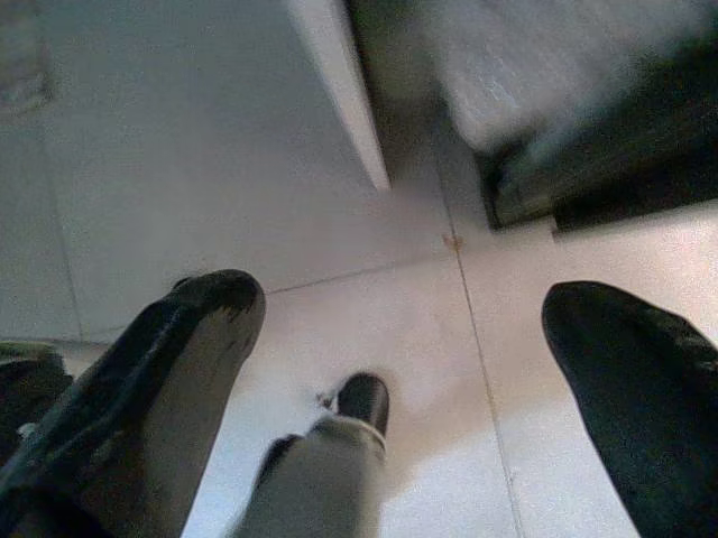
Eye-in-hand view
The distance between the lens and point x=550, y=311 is 104 millimeters.
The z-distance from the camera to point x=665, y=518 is 67 millimeters.
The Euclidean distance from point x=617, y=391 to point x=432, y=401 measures 585 millimeters.
